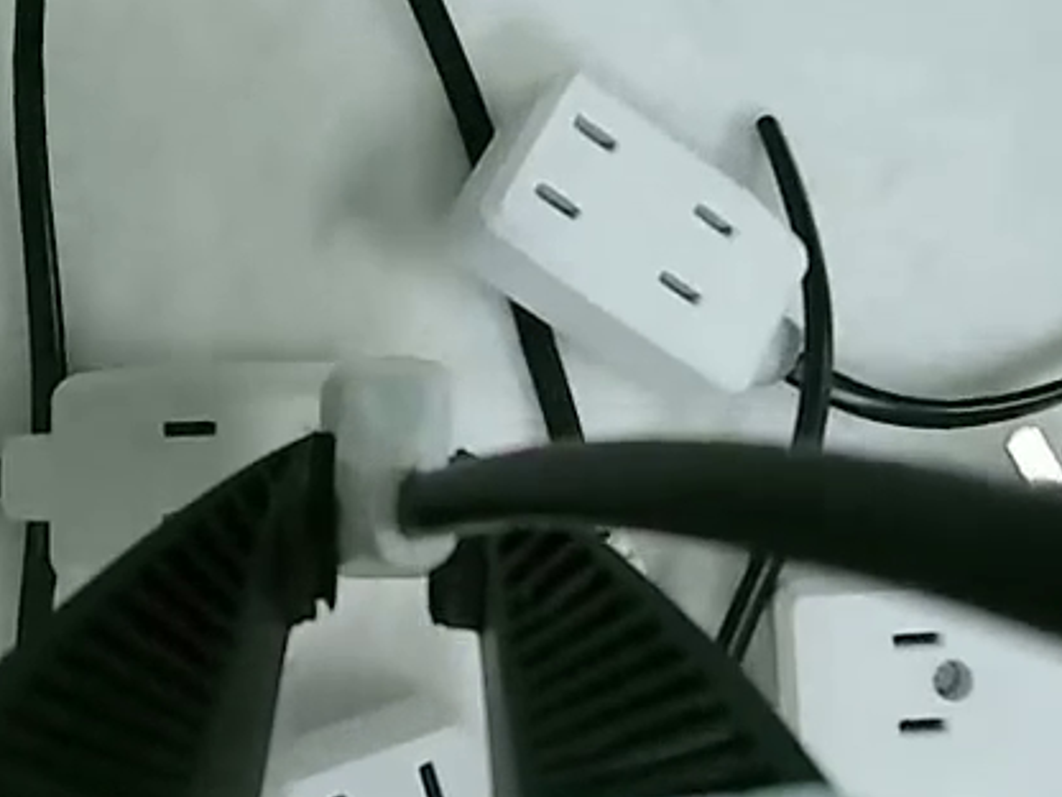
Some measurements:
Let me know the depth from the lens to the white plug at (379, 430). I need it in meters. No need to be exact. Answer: 0.12 meters
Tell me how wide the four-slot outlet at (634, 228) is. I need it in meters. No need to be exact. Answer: 0.03 meters
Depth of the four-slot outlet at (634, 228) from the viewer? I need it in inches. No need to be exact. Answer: 7 inches
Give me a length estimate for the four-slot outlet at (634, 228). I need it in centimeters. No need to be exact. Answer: 6 centimeters
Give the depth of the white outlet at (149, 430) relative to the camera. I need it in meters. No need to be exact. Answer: 0.17 meters
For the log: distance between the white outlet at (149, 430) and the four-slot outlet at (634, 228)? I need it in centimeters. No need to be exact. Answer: 8 centimeters
